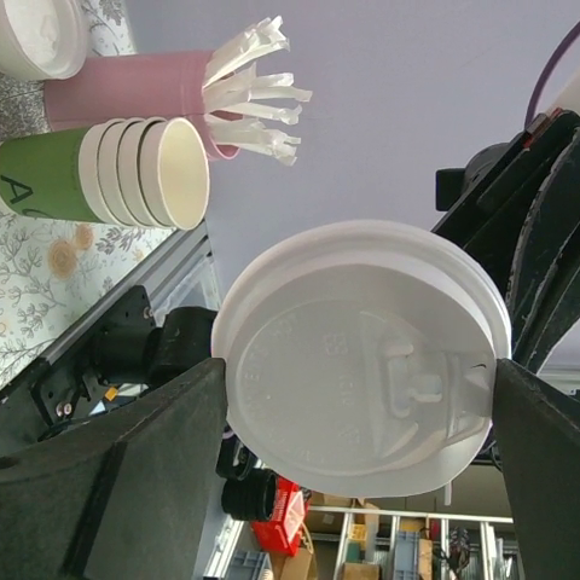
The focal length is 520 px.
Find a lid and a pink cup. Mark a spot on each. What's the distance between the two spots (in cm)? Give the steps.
Lid: at (360, 326), depth ≈ 13.9 cm
Pink cup: at (137, 85), depth ≈ 47.3 cm
Gap in the image plane ≈ 29.1 cm
Depth gap = 47.3 - 13.9 = 33.4 cm
Distance = sqrt(gap in the image plane^2 + depth gap^2) = sqrt(29.1^2 + 33.4^2) = 44.3 cm
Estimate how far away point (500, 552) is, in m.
3.893
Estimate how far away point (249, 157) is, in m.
0.769
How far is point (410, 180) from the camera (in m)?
0.766
